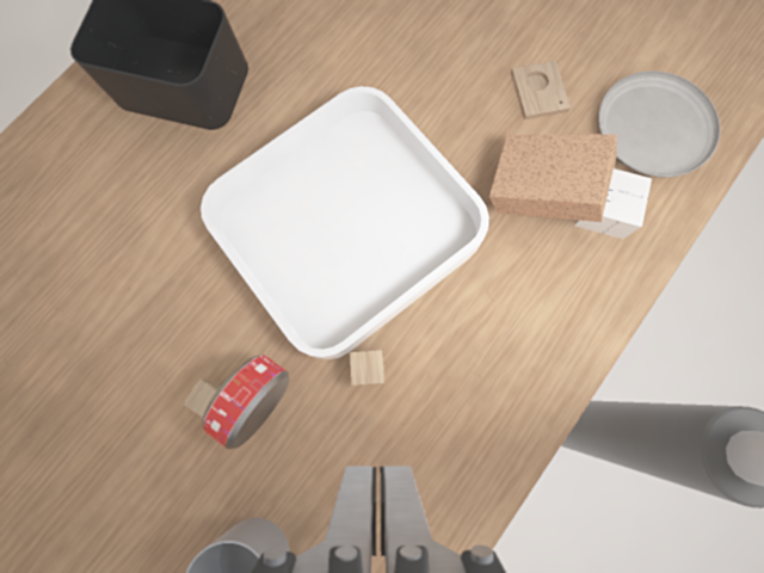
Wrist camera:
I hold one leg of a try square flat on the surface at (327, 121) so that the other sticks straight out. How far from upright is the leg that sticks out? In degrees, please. 89°
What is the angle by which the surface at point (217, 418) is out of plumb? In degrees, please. 64°
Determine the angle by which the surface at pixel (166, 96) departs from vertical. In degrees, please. 0°
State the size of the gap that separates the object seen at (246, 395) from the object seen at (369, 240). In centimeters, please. 2.2 cm
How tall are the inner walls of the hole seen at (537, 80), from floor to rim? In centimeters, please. 0.6 cm
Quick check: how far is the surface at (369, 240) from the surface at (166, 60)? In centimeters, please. 34.2 cm
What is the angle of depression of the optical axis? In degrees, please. 77°
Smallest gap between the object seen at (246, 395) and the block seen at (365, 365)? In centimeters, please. 5.9 cm
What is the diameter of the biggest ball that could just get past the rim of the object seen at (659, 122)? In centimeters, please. 12.9 cm
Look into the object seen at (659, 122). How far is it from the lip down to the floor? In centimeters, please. 1.1 cm
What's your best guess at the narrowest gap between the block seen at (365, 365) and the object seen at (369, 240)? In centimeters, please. 0.5 cm
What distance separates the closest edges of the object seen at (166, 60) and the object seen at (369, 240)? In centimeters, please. 7.6 cm
